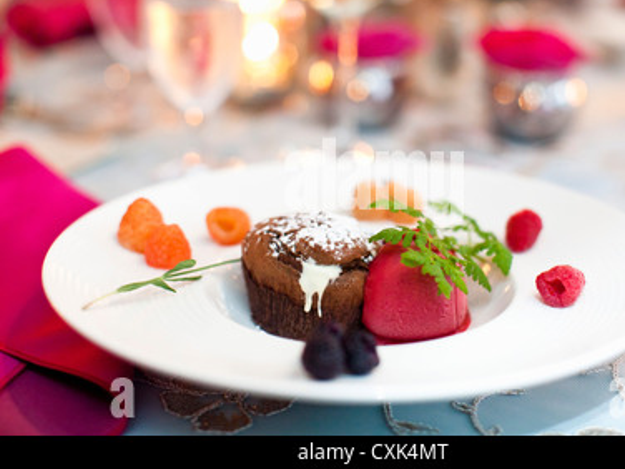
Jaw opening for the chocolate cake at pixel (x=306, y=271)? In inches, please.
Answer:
I'd put it at 2.3 in.
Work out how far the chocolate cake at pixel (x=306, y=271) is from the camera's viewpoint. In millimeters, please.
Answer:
583 mm from the camera.
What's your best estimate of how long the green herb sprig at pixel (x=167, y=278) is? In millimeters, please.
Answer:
Somewhere around 74 mm.
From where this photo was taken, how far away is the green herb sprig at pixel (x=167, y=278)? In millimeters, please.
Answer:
Maybe 584 mm.
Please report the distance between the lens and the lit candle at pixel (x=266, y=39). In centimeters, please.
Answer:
Approximately 102.7 cm.
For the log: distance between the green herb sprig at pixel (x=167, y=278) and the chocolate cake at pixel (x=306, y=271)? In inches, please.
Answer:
It's about 2.4 in.
